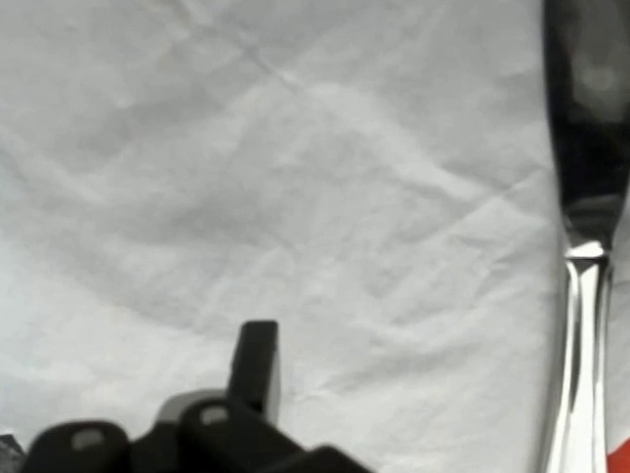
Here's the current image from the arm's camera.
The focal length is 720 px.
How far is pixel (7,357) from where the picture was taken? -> approx. 18.4 centimeters
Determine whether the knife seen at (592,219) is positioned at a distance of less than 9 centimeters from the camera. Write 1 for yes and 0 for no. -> 0
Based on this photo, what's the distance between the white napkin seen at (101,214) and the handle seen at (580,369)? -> approx. 11.9 centimeters
